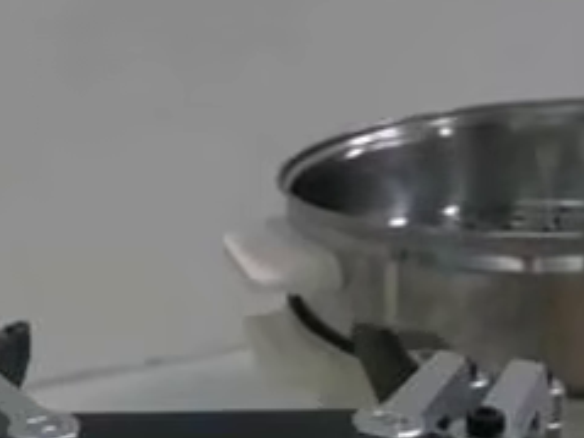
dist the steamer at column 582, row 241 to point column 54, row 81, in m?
0.462
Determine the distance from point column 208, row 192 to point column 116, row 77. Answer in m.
0.135
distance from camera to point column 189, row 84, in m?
0.694
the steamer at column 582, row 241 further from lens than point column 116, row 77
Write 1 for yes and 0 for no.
0
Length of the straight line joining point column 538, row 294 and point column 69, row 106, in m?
0.446
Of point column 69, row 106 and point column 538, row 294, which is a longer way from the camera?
point column 69, row 106
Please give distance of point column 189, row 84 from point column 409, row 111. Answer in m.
0.207
